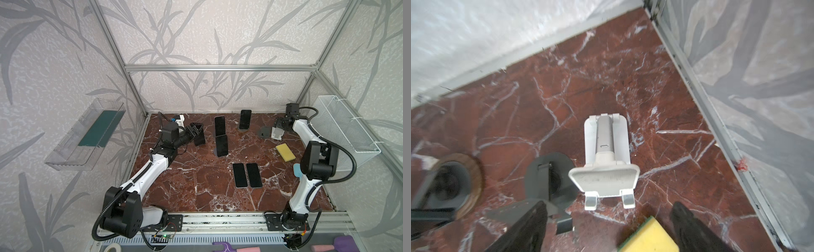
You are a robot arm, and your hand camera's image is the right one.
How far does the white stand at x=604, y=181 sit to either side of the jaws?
0.2 centimetres left
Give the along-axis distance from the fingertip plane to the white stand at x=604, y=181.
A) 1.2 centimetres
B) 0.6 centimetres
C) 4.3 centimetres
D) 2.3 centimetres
C) 4.3 centimetres
